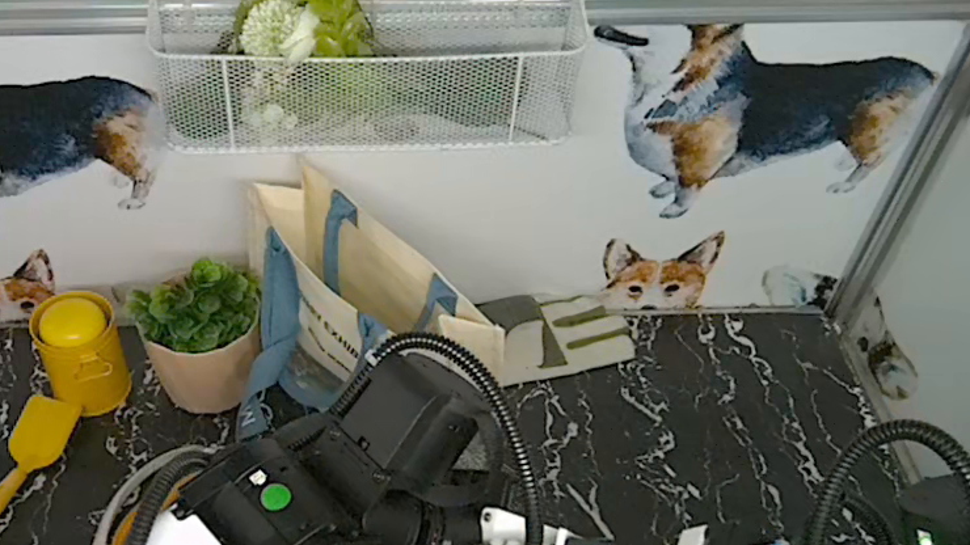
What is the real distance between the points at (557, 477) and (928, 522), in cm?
62.0
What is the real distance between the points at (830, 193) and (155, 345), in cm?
80.4
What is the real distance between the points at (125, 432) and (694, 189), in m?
0.72
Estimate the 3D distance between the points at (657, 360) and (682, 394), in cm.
6.0
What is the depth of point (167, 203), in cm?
112.3
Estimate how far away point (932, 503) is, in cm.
48.3
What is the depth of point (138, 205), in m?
1.14
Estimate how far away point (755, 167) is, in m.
1.12
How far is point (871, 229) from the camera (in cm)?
117.7
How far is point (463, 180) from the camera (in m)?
1.12
